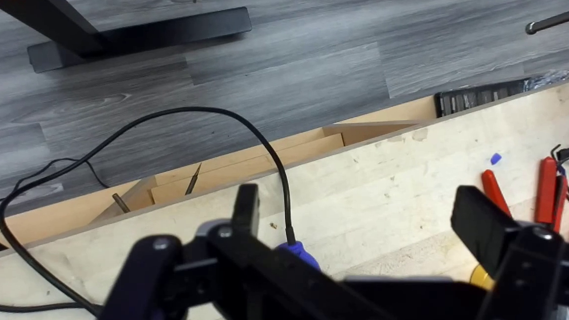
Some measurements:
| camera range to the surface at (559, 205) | 48 cm. |
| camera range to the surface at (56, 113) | 123 cm. |
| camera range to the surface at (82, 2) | 122 cm. |
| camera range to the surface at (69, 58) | 119 cm. |
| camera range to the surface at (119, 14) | 124 cm. |
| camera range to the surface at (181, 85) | 132 cm. |
